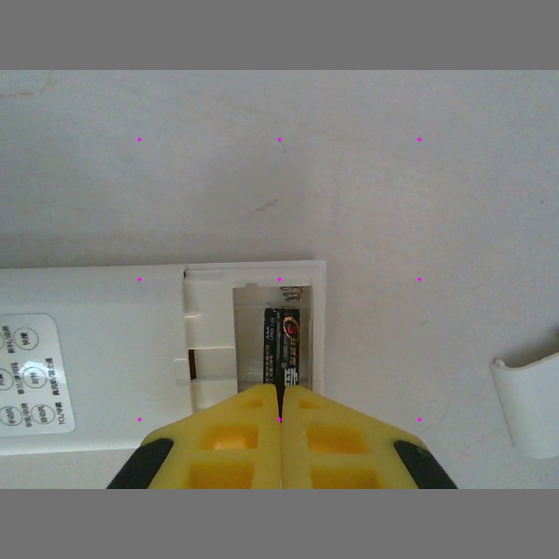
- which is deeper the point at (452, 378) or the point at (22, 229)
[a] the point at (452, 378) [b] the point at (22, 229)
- [a]
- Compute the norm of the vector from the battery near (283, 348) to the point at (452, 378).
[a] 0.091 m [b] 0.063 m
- [b]
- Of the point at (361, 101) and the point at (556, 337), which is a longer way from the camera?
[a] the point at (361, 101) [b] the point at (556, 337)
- [b]
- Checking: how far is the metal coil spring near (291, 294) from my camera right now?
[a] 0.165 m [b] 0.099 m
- [b]
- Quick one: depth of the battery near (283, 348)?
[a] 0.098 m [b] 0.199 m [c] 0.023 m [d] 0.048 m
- [a]
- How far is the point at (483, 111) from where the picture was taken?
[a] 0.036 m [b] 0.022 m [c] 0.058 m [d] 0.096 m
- [d]
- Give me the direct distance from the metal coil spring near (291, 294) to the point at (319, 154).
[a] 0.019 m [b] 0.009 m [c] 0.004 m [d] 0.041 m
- [d]
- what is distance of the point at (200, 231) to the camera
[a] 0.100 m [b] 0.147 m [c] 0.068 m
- [a]
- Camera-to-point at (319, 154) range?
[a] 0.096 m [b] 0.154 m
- [a]
